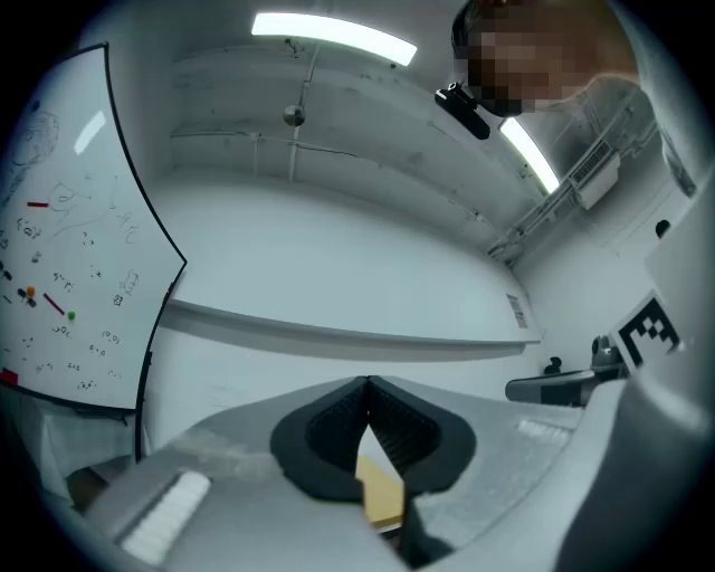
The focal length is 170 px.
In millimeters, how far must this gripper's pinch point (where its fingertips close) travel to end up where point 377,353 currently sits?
1094

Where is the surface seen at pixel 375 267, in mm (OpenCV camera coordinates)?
(119, -165, 1323)

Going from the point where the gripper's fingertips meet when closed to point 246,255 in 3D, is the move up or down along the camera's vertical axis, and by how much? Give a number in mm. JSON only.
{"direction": "up", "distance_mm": 274}

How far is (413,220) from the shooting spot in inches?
78.26

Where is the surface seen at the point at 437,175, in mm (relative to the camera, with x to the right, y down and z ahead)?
(914, -1348, 1694)

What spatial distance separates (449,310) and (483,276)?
3.512ft

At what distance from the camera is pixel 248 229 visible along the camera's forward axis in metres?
1.093

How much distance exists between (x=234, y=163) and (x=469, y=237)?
3227 mm

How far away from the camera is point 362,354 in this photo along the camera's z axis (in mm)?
1087

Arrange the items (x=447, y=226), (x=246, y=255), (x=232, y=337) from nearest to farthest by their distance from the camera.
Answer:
(x=232, y=337) → (x=246, y=255) → (x=447, y=226)

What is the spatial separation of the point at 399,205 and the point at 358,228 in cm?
77.6

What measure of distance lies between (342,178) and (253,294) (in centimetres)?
149.8

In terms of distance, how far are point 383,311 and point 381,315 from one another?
0.040m

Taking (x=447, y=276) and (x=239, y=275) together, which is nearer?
(x=239, y=275)

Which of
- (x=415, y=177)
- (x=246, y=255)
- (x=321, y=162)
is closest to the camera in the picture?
(x=246, y=255)

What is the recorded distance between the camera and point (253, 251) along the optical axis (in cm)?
101.6

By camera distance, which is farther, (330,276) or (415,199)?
(415,199)

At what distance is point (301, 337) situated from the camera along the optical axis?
1.005 meters

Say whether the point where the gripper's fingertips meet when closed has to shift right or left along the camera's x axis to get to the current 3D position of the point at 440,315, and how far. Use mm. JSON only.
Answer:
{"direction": "right", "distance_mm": 648}

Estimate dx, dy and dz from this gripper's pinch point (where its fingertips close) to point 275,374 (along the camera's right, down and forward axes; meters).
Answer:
(-0.500, 0.445, 0.735)

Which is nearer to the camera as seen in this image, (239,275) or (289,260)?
(239,275)

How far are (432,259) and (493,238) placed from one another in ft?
4.872

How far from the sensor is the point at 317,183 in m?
1.667

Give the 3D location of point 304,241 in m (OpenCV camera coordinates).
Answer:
(-0.427, -0.352, 1.211)

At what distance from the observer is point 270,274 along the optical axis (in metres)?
0.985

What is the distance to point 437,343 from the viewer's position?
4.255 feet

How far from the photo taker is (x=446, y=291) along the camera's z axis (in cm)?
148.9
